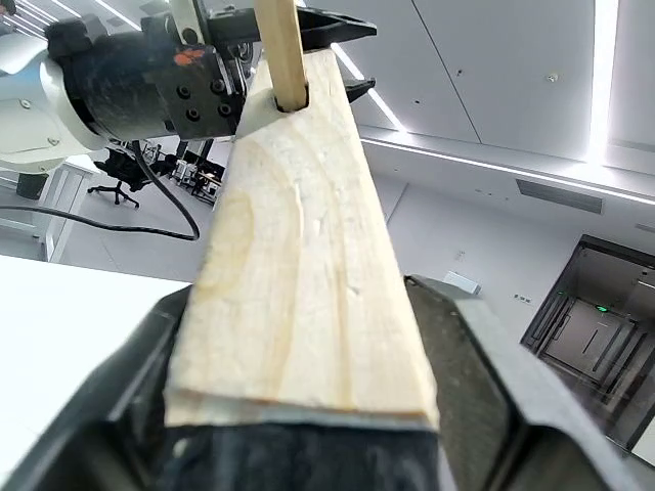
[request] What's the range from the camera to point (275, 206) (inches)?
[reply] 3 inches
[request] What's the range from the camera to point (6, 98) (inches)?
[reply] 5 inches
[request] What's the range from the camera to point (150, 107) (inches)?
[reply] 6 inches
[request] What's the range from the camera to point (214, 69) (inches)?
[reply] 5 inches
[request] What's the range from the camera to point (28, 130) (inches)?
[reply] 6 inches
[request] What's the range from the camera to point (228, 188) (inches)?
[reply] 3 inches
